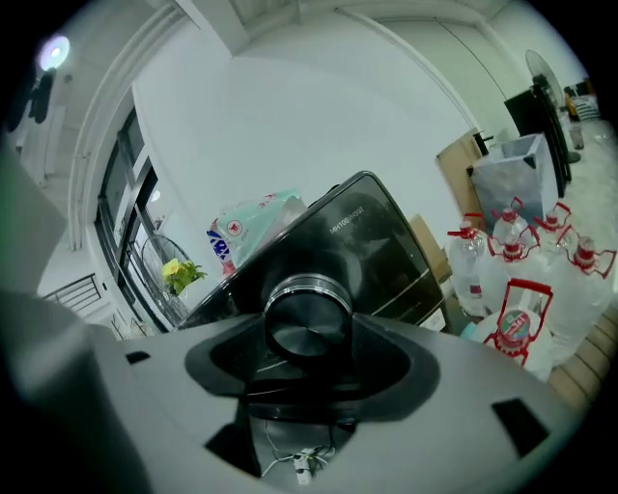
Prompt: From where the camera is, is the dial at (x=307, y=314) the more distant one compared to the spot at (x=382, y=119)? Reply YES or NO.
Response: NO

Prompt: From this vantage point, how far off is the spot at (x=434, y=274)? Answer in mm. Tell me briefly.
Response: The camera sees the spot at (x=434, y=274) at a depth of 100 mm.

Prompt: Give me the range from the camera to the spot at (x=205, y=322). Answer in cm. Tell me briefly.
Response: In camera coordinates, the spot at (x=205, y=322) has a depth of 12.4 cm.

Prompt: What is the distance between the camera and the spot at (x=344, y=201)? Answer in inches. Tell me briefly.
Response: The z-distance from the camera to the spot at (x=344, y=201) is 3.9 in.

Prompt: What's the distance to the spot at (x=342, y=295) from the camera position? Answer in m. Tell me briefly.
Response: The camera sees the spot at (x=342, y=295) at a depth of 0.091 m.

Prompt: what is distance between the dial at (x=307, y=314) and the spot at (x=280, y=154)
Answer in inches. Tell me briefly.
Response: Straight-line distance, the dial at (x=307, y=314) to the spot at (x=280, y=154): 34.2 in.

